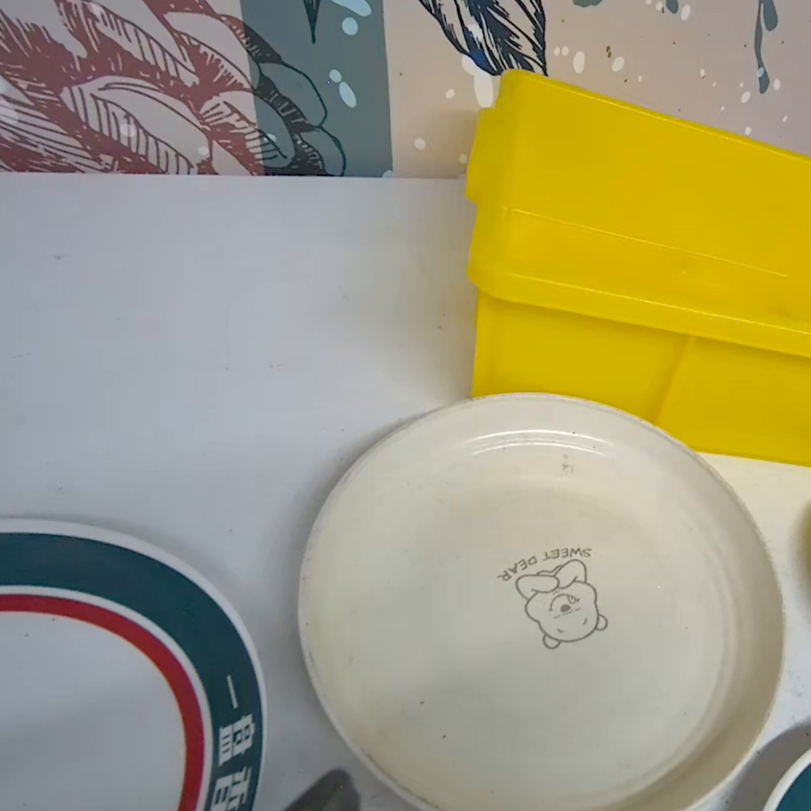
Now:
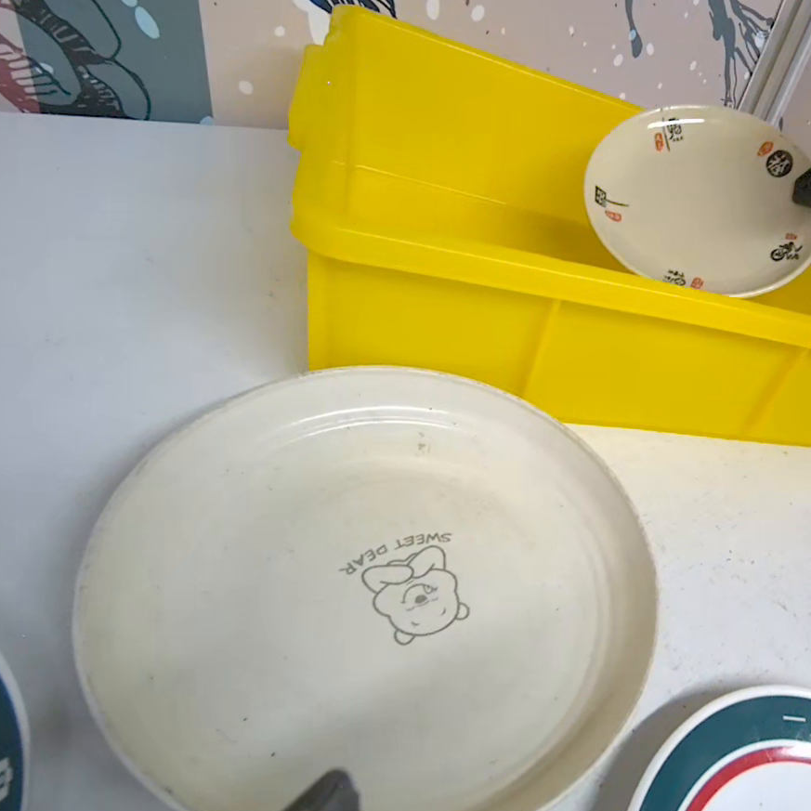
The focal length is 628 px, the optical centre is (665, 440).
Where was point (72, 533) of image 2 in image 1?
[291, 531]
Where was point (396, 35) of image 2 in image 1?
[554, 94]
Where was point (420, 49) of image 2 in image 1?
[575, 106]
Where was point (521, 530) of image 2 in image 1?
[653, 550]
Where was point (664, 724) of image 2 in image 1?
[790, 749]
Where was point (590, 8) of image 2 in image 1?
[721, 51]
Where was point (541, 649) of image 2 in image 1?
[671, 665]
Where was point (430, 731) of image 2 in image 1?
[574, 731]
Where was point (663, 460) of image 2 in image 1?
[787, 488]
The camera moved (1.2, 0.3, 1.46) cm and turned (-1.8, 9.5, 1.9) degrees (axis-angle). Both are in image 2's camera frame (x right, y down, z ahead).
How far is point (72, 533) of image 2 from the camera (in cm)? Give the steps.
Match in image 1: (291, 531)
Lens distortion: small
Corrected for the turn = (291, 531) rotated by (1.8, -9.5, -1.9) degrees = (139, 537)
Shift in x = 139 - 72 = 67 px
Pixels from centre = 139 - 665 = -526 px
Depth = (focal length × move right - pixels from centre × move ahead) / shift = (628 × 1.2 - (-526) × 1.46) / 67 = (753.6 - (-767.96)) / 67 = 1521.56 / 67 = 22.7 cm
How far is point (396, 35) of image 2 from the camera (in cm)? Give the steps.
Match in image 1: (554, 94)
Lens distortion: small, but non-square pixels can throw off triangulation
Estimated depth ≈ 40.0 cm
